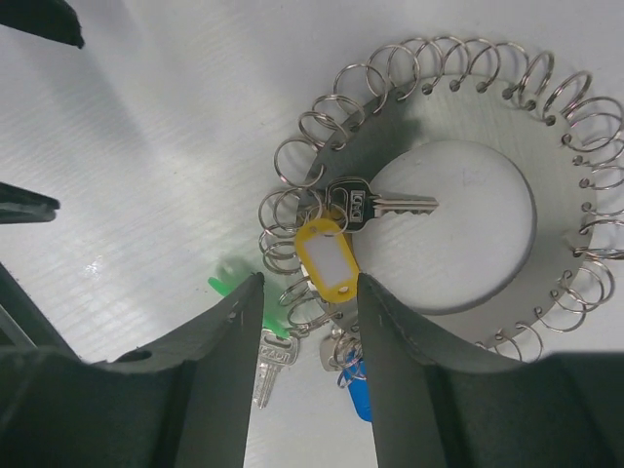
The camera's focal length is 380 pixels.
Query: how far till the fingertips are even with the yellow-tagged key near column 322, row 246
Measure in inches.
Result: 1.0 in.
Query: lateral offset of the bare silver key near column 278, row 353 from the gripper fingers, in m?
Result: 0.018 m to the left.
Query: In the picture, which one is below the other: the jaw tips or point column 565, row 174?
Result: The jaw tips.
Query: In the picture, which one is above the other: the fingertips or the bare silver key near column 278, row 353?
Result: The fingertips.
